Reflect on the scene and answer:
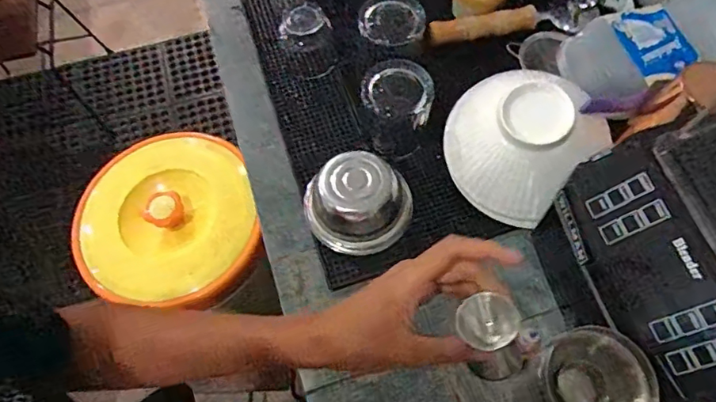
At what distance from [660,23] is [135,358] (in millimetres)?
716

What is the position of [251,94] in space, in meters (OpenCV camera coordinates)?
(-0.147, -0.147, 0.709)

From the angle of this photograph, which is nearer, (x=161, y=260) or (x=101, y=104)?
(x=161, y=260)

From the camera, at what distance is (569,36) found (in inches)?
26.88

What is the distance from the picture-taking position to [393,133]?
0.632 meters

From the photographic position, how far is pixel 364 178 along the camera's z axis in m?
0.573

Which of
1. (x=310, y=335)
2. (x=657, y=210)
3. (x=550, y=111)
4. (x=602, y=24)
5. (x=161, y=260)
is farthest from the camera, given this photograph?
(x=161, y=260)

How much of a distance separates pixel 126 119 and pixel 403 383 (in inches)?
68.59

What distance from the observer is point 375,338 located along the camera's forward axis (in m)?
0.346

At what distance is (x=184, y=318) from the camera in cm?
41.2

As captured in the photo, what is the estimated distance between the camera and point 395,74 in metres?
0.596

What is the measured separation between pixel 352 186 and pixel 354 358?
254 mm

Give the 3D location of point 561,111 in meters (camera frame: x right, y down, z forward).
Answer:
(0.215, -0.094, 0.545)

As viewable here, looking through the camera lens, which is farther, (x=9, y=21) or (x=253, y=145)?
(x=9, y=21)

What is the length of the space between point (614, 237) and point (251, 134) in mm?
448

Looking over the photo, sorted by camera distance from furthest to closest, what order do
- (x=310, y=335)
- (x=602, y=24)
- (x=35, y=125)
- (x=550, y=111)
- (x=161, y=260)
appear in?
1. (x=35, y=125)
2. (x=161, y=260)
3. (x=602, y=24)
4. (x=550, y=111)
5. (x=310, y=335)

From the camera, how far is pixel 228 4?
783 mm

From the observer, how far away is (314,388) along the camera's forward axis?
1.790ft

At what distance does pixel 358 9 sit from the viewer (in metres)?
0.649

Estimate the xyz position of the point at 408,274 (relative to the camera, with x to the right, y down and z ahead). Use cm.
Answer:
(3.3, 4.8, 33.7)

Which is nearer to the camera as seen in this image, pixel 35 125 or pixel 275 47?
pixel 275 47

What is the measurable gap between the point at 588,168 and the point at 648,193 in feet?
0.177

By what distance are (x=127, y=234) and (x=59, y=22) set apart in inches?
55.14
